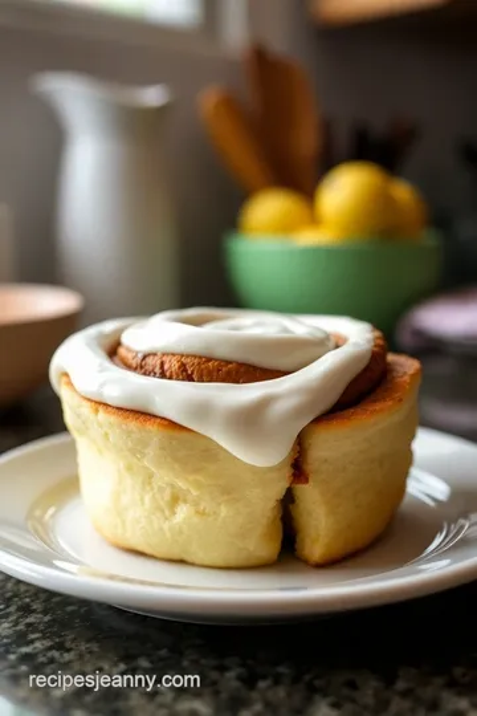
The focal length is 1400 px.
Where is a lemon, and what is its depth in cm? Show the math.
Location: (355, 200)
Endpoints: (319, 183), (394, 218)
Apparent size = sqrt((394 - 319)**2 + (218 - 183)**2) = 83 px
Actual size ~ 6.9 cm
Distance from the camera = focal length * actual size / apparent size = 1400 * 6.9 / 83 = 116.4 cm
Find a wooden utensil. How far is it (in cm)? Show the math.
Location: (285, 117)
Endpoints: (261, 47), (309, 194)
Apparent size = sqrt((309 - 261)**2 + (194 - 47)**2) = 155 px
Actual size ~ 14.4 cm
Distance from the camera = focal length * actual size / apparent size = 1400 * 14.4 / 155 = 130.1 cm
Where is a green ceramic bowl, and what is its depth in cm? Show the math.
Location: (334, 276)
Endpoints: (228, 273), (437, 279)
Apparent size = sqrt((437 - 228)**2 + (279 - 273)**2) = 209 px
Actual size ~ 18.1 cm
Distance from the camera = focal length * actual size / apparent size = 1400 * 18.1 / 209 = 121.2 cm
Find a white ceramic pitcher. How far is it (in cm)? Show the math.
Location: (114, 196)
Endpoints: (96, 80), (130, 313)
Apparent size = sqrt((130 - 96)**2 + (313 - 80)**2) = 235 px
Actual size ~ 19.6 cm
Distance from the camera = focal length * actual size / apparent size = 1400 * 19.6 / 235 = 116.8 cm
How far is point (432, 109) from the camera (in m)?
1.624
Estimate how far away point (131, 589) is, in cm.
70.6
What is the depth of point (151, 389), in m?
0.752
